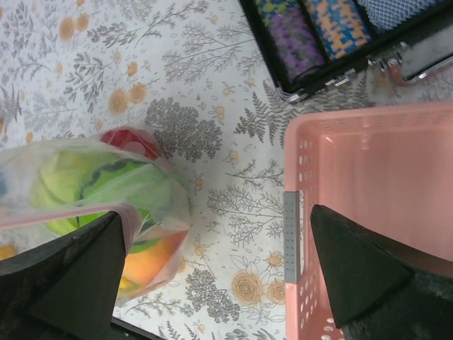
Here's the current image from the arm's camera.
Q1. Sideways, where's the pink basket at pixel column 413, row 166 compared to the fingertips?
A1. right 17.9 centimeters

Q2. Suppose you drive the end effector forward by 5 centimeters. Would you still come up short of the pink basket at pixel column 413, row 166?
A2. yes

